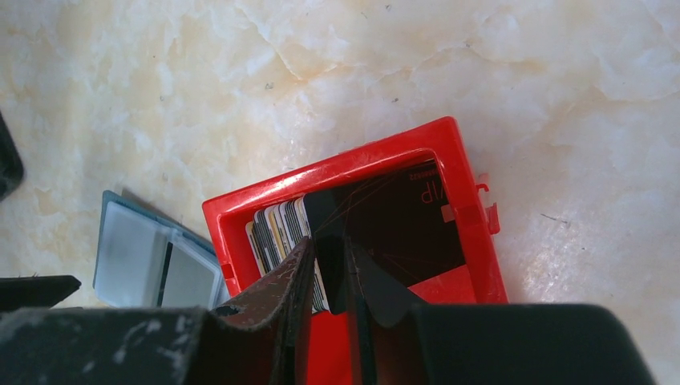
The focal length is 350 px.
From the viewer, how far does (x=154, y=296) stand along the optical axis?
0.288 metres

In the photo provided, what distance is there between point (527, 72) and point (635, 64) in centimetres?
4.4

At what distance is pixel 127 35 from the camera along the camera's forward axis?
277 millimetres

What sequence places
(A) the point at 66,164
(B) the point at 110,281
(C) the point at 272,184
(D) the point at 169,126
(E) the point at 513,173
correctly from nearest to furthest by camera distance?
(C) the point at 272,184 → (E) the point at 513,173 → (D) the point at 169,126 → (B) the point at 110,281 → (A) the point at 66,164

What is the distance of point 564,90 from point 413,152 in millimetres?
93

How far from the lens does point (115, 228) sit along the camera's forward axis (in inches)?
11.38

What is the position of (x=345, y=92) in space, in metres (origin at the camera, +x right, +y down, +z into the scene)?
(0.003, -0.062, 0.211)

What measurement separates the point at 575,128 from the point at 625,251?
0.211 feet

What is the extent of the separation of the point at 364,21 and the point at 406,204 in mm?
120

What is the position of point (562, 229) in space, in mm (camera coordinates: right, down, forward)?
(114, 18, 176)

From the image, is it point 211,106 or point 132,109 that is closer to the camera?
point 211,106

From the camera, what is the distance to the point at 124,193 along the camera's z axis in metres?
0.303

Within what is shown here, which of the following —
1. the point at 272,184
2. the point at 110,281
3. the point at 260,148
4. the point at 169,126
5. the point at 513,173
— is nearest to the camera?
the point at 272,184

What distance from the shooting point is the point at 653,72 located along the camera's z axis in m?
0.154

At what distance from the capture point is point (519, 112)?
176 mm

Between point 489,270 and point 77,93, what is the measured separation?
1.201ft

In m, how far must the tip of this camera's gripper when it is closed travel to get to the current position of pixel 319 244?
0.005

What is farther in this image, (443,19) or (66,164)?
(66,164)

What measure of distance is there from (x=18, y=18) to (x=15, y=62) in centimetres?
4.1

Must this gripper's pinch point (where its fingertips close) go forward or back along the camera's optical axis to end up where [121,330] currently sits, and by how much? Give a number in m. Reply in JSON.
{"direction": "back", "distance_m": 0.117}

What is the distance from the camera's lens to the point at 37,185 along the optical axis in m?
0.355

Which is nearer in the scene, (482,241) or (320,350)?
(482,241)

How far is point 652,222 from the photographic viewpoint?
0.527 ft

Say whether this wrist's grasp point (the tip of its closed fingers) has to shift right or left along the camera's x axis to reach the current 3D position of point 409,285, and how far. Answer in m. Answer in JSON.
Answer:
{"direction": "right", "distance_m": 0.034}

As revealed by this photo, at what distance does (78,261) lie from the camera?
0.345 metres

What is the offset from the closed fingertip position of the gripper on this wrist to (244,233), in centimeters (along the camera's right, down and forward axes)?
(-4.3, -0.2, 2.0)

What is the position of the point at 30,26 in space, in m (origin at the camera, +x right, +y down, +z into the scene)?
(-0.292, -0.158, 0.324)
